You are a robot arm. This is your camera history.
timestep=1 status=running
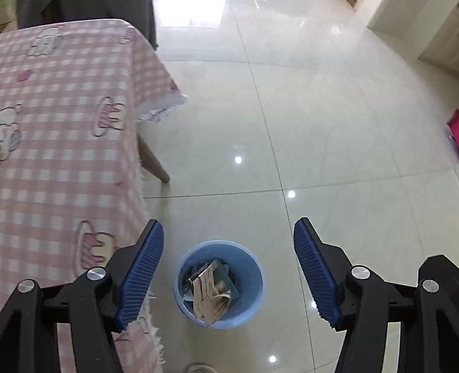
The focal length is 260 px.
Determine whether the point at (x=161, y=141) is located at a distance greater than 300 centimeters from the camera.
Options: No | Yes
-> No
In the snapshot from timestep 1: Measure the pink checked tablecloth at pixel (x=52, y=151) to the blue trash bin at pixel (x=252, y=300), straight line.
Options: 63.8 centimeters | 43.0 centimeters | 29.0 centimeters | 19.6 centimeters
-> 63.8 centimeters
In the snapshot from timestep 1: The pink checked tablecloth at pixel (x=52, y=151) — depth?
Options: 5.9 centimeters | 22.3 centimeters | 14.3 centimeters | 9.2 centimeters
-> 22.3 centimeters
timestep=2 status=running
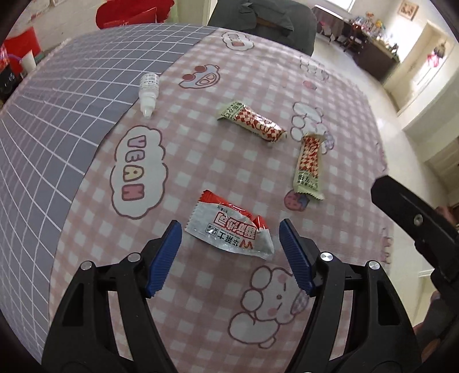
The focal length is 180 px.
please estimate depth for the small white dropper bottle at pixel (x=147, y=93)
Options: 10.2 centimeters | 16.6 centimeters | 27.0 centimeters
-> 16.6 centimeters
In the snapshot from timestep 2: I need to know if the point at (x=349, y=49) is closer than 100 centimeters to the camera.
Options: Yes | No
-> No
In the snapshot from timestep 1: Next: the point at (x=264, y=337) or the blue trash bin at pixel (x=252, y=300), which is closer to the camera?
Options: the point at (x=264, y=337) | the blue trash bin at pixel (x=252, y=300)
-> the blue trash bin at pixel (x=252, y=300)
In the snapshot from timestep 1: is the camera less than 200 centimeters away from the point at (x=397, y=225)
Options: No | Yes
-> Yes
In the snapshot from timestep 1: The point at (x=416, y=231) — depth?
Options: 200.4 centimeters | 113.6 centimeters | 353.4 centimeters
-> 113.6 centimeters
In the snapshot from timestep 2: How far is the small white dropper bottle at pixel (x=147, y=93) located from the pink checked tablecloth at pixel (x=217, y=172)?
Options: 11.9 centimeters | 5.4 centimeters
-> 11.9 centimeters
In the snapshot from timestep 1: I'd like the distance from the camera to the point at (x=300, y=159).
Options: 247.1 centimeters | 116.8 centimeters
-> 116.8 centimeters
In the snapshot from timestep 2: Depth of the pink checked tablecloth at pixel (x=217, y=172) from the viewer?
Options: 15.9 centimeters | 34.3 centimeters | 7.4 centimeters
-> 15.9 centimeters
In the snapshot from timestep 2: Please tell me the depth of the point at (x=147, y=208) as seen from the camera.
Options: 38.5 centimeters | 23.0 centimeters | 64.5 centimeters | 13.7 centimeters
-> 13.7 centimeters
